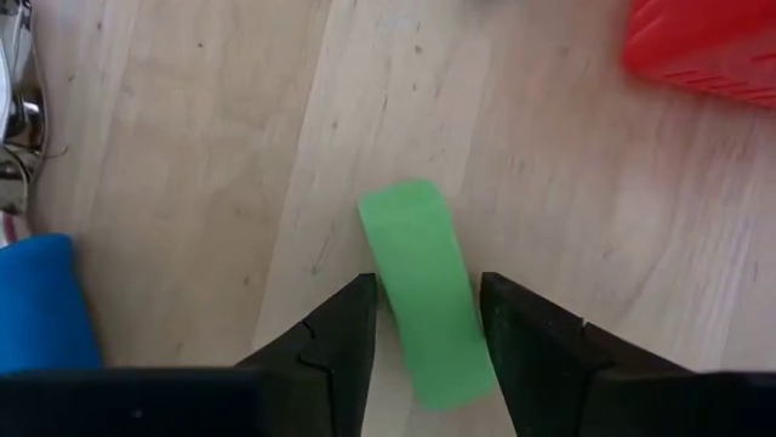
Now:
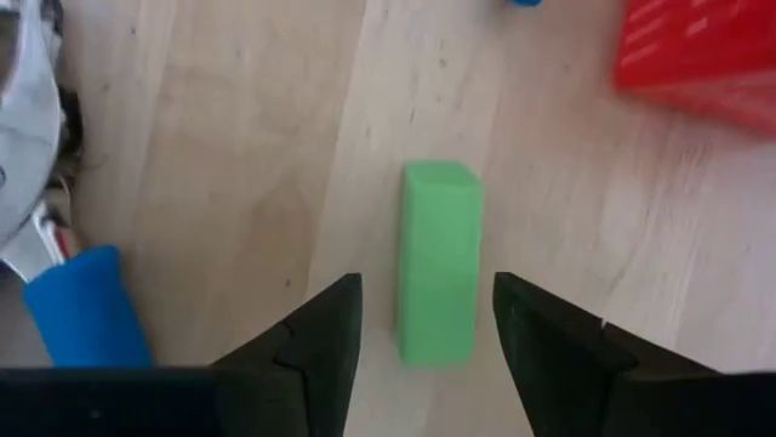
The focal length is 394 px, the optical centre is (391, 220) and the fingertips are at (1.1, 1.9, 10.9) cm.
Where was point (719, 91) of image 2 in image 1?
[740, 61]
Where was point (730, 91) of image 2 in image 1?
[753, 59]
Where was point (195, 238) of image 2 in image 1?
[151, 231]
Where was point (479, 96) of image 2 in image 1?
[461, 84]
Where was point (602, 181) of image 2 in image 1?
[611, 180]
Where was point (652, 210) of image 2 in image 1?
[679, 213]
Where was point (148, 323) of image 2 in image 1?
[100, 319]
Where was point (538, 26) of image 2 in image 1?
[530, 7]
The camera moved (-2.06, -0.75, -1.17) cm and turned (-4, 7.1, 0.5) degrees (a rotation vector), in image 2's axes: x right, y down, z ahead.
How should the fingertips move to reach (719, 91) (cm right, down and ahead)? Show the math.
Same point in image 1: (740, 61)
Lens distortion: small
Corrected for the turn = (740, 61) rotated by (4, -7.1, -0.5) degrees = (668, 42)
Shift in x = 668 - 719 = -51 px
Pixels from centre = 668 - 391 = 277 px
Depth = (focal length × move right - pixels from centre × move ahead) / shift = (394 × (-2.06) - 277 × (-1.17)) / (-51) = (-811.64 - (-324.09)) / (-51) = -487.55 / (-51) = 9.6 cm
Right of the camera = (x - centre x) × depth / focal length = (719 - 391) × 9.6 / 394 = 8.0 cm
Down from the camera = (y - centre y) × depth / focal length = (91 - 220) × 9.6 / 394 = -3.1 cm
From the fingertips = (right, down, depth) - fingertips = (8.0, -3.1, 9.6) - (1.1, 1.9, 10.9) = (6.9, -5.0, -1.3) cm
Would the fingertips close on that exact spot? no
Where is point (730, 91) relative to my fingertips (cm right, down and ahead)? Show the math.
Same point in image 1: (753, 59)
Lens distortion: small
Corrected for the turn = (753, 59) rotated by (4, -7.1, -0.5) degrees = (679, 41)
Shift in x = 679 - 730 = -51 px
Pixels from centre = 679 - 391 = 288 px
Depth = (focal length × move right - pixels from centre × move ahead) / shift = (394 × (-2.06) - 288 × (-1.17)) / (-51) = (-811.64 - (-336.96)) / (-51) = -474.68 / (-51) = 9.3 cm
Right of the camera = (x - centre x) × depth / focal length = (730 - 391) × 9.3 / 394 = 8.0 cm
Down from the camera = (y - centre y) × depth / focal length = (91 - 220) × 9.3 / 394 = -3.0 cm
From the fingertips = (right, down, depth) - fingertips = (8.0, -3.0, 9.3) - (1.1, 1.9, 10.9) = (6.9, -4.9, -1.6) cm
Would the fingertips close on that exact spot? no
